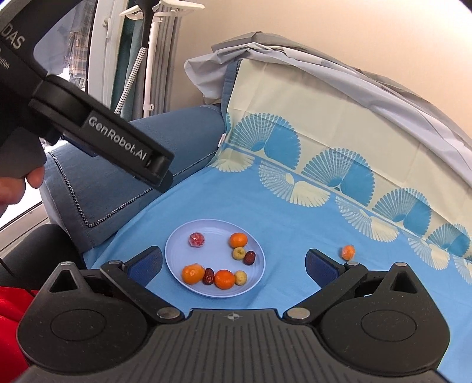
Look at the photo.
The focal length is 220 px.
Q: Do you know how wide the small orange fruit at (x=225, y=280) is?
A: 37 mm
